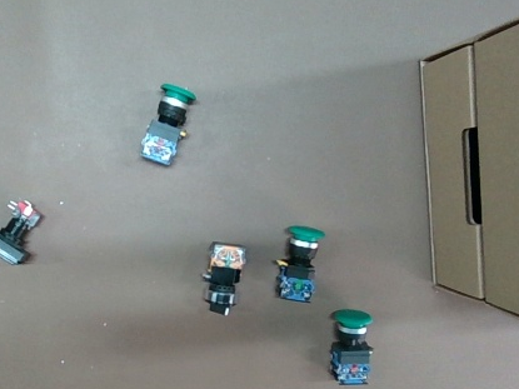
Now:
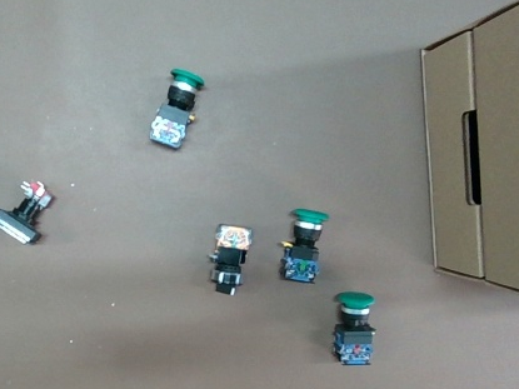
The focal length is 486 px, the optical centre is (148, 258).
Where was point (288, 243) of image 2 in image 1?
[283, 261]
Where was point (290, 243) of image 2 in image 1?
[285, 261]
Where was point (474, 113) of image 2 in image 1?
[475, 130]
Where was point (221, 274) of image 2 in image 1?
[215, 294]
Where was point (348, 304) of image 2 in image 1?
[345, 323]
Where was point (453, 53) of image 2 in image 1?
[453, 67]
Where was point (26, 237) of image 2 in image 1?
[14, 258]
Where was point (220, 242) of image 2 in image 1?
[214, 261]
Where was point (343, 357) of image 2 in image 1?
[340, 376]
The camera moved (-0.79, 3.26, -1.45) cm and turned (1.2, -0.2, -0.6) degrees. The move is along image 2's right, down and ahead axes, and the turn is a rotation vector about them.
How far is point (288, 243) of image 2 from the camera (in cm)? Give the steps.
Same point in image 1: (283, 261)
Lens distortion: small
With the camera's turn undone = (283, 261) rotated by (-1.2, 0.2, 0.6) degrees = (285, 273)
Shift in y = 273 - 243 = 30 px
Pixels from centre = 273 - 258 = 15 px
Depth = (focal length × move down - pixels from centre × move ahead) / shift = (486 × 3.26 - 15 × (-1.45)) / 30 = (1584.36 - (-21.75)) / 30 = 1606.11 / 30 = 53.5 cm
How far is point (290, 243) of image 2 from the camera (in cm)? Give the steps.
Same point in image 1: (285, 261)
Lens distortion: small
With the camera's turn undone = (285, 261) rotated by (-1.2, 0.2, 0.6) degrees = (287, 273)
Shift in y = 273 - 243 = 30 px
Pixels from centre = 273 - 258 = 15 px
Depth = (focal length × move down - pixels from centre × move ahead) / shift = (486 × 3.26 - 15 × (-1.45)) / 30 = (1584.36 - (-21.75)) / 30 = 1606.11 / 30 = 53.5 cm
